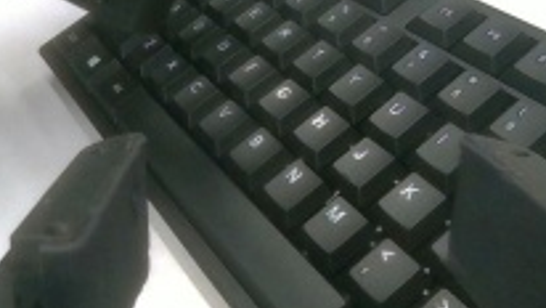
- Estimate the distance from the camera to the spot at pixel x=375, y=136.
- ~17.6 cm
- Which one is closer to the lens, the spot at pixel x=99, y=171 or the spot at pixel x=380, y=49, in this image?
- The spot at pixel x=99, y=171
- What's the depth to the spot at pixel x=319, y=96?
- ~19.1 cm
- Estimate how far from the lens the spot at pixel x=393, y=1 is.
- ~20.6 cm
